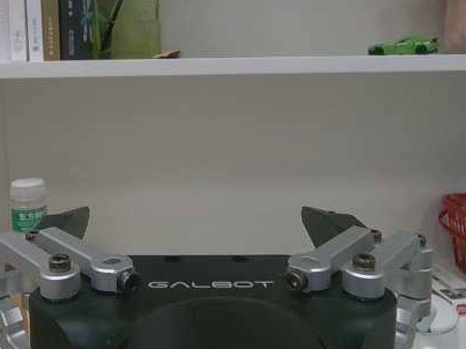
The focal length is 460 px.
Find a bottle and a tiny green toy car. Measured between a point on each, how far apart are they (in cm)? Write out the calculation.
Bottle: pixel (28, 198), depth ≈ 52.7 cm
Tiny green toy car: pixel (408, 46), depth ≈ 54.8 cm
Gap across the image ≈ 48.6 cm
Depth gap = 54.8 − 52.7 = 2.1 cm
Distance = √(gap across the image² + depth gap²) = √(48.6² + 2.1²) = 48.6 cm
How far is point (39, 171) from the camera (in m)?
0.741
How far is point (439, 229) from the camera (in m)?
0.769
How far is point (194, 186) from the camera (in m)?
0.755
